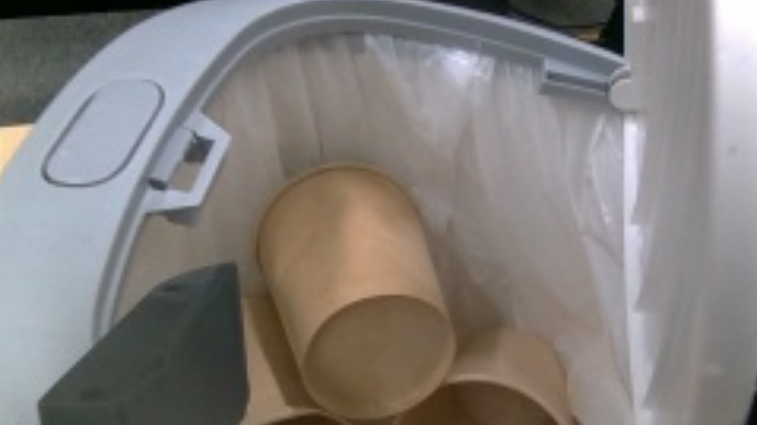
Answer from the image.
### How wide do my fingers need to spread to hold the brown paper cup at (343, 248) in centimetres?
About 5.6cm

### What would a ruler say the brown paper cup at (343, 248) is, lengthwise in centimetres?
About 9.9cm

